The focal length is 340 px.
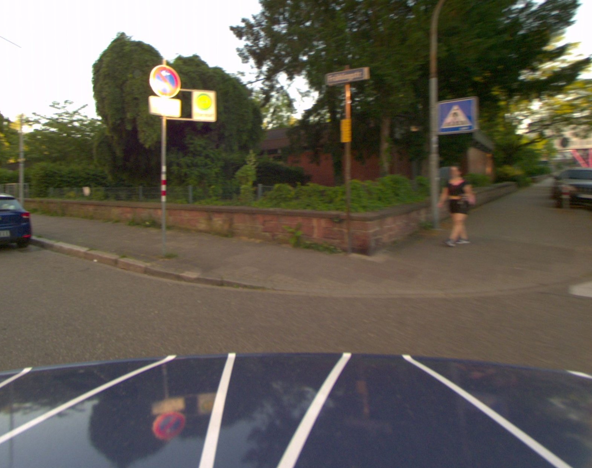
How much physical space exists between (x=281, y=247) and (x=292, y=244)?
34cm

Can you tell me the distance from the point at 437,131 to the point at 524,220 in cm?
557

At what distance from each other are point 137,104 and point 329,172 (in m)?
14.7

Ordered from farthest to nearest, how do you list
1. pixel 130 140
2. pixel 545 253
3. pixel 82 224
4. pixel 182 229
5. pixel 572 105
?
pixel 572 105, pixel 82 224, pixel 130 140, pixel 182 229, pixel 545 253

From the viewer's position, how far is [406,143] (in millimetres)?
15556

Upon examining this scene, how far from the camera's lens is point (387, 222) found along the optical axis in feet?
23.1

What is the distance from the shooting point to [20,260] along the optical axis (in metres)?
7.11

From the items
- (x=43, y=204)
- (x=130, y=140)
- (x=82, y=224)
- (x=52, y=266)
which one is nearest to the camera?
(x=52, y=266)

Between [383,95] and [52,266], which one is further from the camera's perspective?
[383,95]

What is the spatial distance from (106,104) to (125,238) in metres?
3.62

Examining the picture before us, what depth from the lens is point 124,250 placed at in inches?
293

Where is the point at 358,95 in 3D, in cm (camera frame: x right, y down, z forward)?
(232, -532, 1316)

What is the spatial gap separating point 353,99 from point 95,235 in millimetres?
10541

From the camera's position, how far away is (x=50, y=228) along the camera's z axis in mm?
10482

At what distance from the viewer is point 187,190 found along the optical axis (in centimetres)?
1089

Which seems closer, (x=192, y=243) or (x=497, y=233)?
(x=192, y=243)

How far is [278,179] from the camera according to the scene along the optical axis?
17286 mm

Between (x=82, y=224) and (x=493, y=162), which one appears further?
(x=493, y=162)

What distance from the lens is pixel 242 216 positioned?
7.81 metres

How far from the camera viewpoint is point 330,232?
22.5ft

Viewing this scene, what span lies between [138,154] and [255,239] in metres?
6.77

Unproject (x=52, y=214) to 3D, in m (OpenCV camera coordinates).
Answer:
(-10.62, -0.73, 13.20)

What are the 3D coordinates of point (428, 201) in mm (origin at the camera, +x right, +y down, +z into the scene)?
(3871, -1056, 11277)
